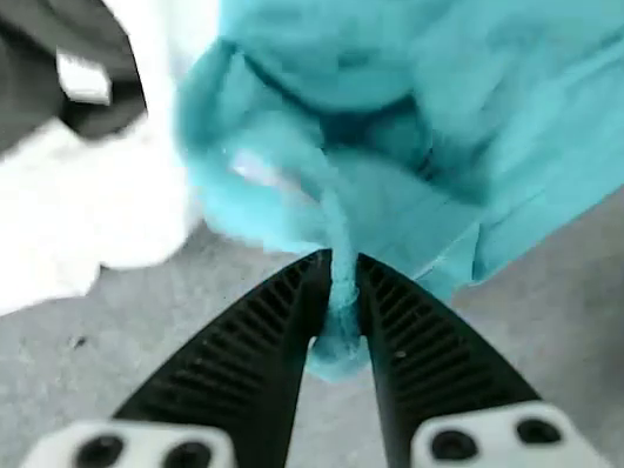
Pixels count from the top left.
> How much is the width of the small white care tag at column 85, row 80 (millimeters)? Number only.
20
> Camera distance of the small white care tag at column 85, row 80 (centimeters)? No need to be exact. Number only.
20
